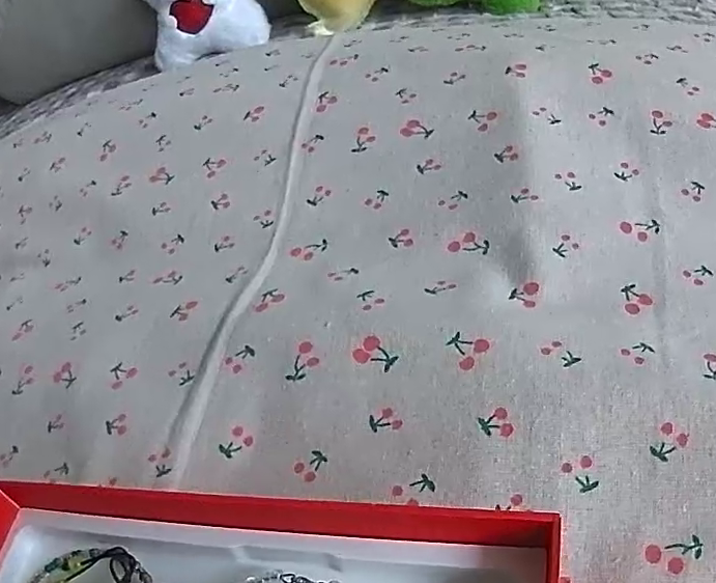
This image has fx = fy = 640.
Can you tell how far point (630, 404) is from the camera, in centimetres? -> 19.8 centimetres
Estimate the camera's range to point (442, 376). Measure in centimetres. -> 22.3 centimetres
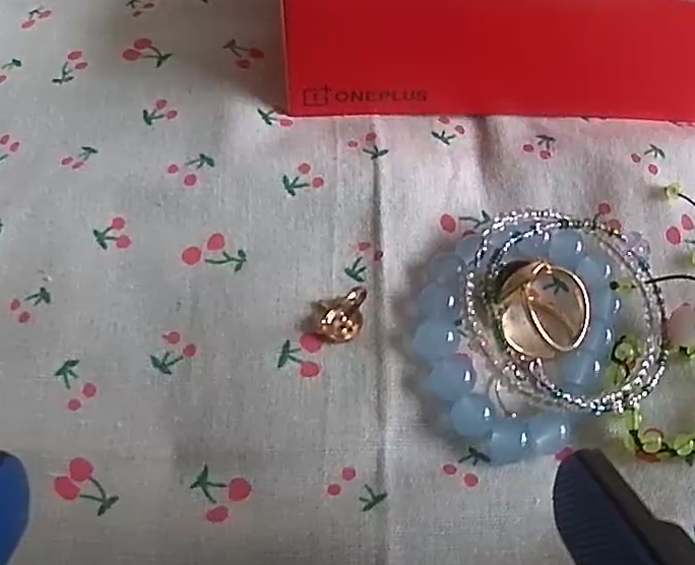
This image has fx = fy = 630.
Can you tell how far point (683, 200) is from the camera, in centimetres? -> 19.1 centimetres
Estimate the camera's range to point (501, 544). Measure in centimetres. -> 13.8 centimetres
